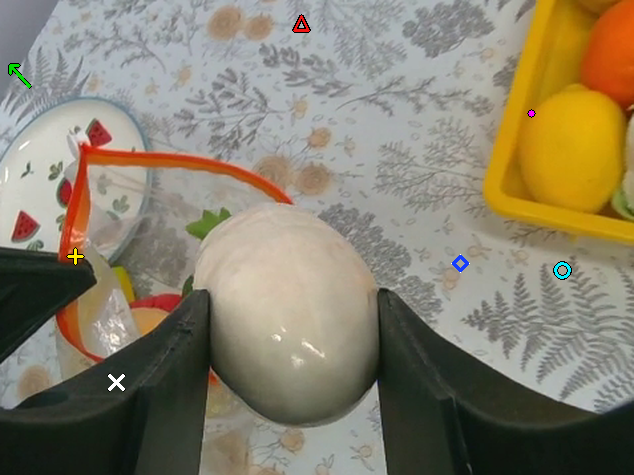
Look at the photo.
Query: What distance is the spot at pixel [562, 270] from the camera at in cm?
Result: That's 37.4 cm.
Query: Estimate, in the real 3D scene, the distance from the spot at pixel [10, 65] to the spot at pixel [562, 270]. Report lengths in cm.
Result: About 65.9 cm apart.
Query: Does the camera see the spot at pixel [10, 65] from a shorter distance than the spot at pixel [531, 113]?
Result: nope
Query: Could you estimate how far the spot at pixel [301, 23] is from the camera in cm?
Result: Roughly 49.6 cm.
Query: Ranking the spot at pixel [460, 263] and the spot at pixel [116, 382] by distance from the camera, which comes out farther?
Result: It's the spot at pixel [460, 263].
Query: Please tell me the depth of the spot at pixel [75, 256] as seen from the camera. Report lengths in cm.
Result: It's roughly 26.0 cm from the lens.
